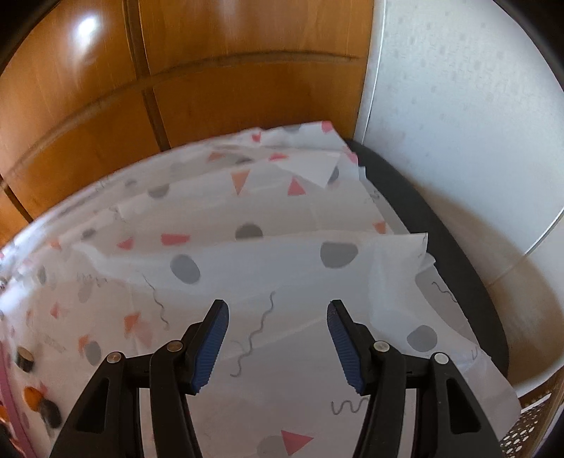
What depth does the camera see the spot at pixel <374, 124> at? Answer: Roughly 14.1 inches.
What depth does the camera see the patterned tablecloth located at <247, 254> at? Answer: Roughly 6.9 inches.
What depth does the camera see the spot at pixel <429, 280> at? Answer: Roughly 8.2 inches.
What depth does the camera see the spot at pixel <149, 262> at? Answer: Roughly 7.5 inches.
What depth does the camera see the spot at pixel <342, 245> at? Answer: Roughly 6.6 inches.
